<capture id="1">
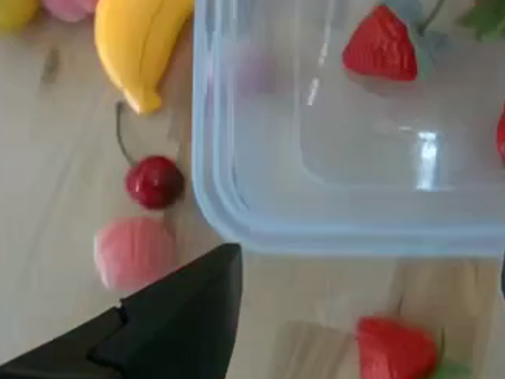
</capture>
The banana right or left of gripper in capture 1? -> Left.
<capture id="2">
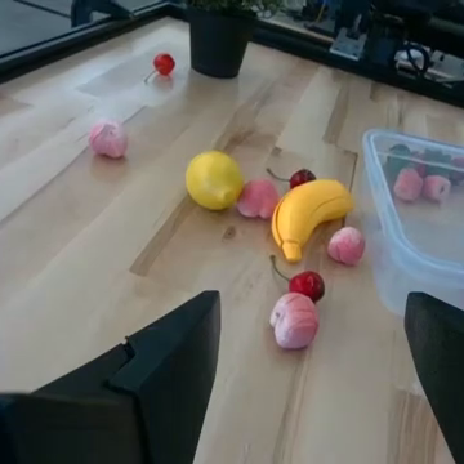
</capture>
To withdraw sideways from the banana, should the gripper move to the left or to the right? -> Left.
